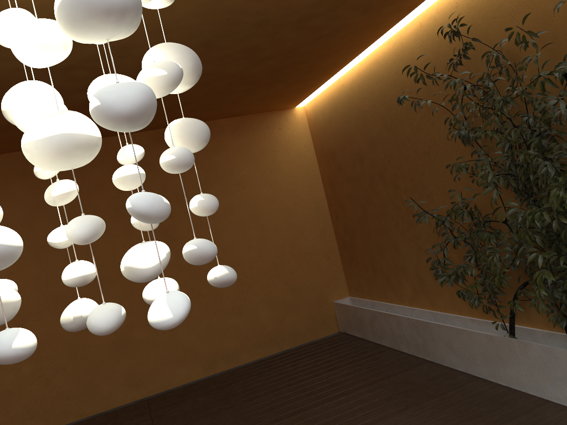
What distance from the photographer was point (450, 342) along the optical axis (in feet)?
13.9

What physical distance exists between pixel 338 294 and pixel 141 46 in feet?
13.6

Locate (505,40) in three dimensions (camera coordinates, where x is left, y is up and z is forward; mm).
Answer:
(-1405, 1093, 3111)

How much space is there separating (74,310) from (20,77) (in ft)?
9.05

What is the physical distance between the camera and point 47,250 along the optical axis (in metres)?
5.37

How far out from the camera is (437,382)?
4044mm

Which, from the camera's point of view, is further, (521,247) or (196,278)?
(196,278)

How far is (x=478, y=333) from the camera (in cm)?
386

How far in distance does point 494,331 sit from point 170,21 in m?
3.40

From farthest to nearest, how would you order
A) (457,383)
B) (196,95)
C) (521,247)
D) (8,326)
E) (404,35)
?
(8,326)
(196,95)
(404,35)
(457,383)
(521,247)

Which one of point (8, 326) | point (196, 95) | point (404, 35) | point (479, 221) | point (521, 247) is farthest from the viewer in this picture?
point (8, 326)

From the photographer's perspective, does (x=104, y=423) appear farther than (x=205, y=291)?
No

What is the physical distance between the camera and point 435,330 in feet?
14.4

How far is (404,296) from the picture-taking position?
523 cm

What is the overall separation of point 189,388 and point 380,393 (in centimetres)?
234

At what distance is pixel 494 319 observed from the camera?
402 centimetres

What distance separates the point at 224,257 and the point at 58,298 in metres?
1.89

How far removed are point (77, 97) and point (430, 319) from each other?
3.82 metres

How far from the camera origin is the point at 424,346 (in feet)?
15.2

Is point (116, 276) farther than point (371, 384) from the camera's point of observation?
Yes

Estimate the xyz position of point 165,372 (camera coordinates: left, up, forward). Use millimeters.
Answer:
(1365, -1850, 5668)

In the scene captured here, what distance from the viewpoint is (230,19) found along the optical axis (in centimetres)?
327

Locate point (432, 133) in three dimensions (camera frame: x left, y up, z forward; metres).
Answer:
(-1.28, 0.68, 4.23)
